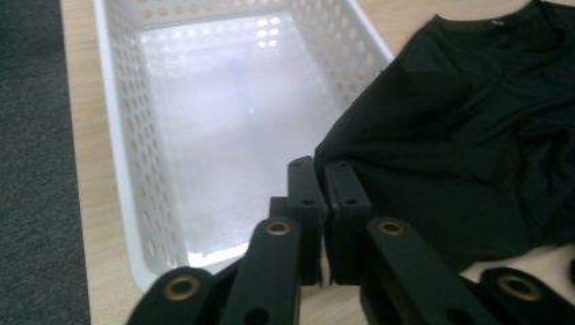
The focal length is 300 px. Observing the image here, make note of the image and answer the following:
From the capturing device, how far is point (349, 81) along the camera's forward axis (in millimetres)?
247

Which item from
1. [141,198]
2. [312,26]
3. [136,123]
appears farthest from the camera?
[312,26]

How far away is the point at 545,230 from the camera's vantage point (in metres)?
0.23

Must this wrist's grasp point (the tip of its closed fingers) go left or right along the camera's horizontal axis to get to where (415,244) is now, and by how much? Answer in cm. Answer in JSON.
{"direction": "right", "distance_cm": 1.9}

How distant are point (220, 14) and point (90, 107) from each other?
15.0cm

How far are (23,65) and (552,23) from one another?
1.43 meters

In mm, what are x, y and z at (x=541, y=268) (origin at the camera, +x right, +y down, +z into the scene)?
(192, 80, 221)

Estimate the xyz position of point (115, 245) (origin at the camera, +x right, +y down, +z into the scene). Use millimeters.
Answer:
(-114, 55, 194)

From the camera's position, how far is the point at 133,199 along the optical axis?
0.14m

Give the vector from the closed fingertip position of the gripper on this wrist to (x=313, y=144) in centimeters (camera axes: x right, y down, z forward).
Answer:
(1.2, -2.3, 13.2)

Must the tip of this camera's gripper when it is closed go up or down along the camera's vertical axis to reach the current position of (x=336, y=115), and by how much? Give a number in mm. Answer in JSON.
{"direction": "up", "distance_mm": 49}

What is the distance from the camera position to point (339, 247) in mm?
78

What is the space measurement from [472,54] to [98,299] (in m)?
0.40

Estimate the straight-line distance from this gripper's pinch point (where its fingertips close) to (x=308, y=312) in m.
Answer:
0.12

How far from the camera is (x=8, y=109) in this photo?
3.079 ft

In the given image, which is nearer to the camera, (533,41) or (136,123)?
(136,123)

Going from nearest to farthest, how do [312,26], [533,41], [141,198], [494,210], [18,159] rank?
[141,198] < [494,210] < [312,26] < [533,41] < [18,159]

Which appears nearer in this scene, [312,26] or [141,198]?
[141,198]

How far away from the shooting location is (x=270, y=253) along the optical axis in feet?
0.20

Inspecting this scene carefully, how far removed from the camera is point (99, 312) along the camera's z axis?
17.6cm

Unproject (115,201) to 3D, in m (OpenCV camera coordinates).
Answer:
(-0.122, 0.027, 0.209)

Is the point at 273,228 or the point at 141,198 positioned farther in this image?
the point at 141,198

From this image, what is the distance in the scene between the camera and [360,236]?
7.6cm

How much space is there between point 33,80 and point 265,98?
1.15 meters

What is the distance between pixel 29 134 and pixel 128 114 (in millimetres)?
1022

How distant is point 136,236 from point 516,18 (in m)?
0.48

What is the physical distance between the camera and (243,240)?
20.5 cm
